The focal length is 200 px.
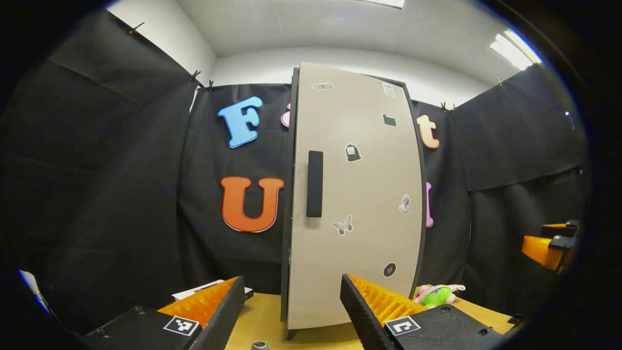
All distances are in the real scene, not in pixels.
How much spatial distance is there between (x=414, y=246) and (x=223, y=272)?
0.819 metres

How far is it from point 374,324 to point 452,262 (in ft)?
4.122

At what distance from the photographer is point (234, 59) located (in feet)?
5.632

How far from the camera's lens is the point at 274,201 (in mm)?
844

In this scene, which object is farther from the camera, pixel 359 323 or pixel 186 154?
pixel 186 154

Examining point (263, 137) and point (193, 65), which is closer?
point (263, 137)

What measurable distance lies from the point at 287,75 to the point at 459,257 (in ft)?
6.877

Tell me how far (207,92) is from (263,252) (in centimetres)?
113.8

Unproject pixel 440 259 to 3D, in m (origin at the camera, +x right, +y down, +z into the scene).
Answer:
(0.769, 0.531, 0.865)

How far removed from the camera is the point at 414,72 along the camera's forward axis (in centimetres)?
158.1

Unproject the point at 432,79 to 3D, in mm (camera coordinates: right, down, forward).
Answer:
(1287, -1163, 1555)

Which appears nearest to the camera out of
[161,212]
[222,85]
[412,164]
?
[412,164]

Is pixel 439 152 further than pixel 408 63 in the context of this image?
No

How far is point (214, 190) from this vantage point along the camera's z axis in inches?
33.57

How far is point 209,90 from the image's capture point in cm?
105.6

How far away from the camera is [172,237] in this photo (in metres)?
0.718

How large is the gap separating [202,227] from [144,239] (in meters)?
0.298

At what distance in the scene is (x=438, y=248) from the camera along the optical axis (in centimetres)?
88.3

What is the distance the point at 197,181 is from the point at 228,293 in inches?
35.36

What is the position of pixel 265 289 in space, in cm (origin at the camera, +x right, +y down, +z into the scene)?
(-20.7, 59.9, 75.3)

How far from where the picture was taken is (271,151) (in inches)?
37.29

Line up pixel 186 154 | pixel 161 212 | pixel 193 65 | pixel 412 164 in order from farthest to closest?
pixel 193 65 > pixel 186 154 > pixel 161 212 > pixel 412 164

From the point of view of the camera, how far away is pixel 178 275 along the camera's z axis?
678 millimetres
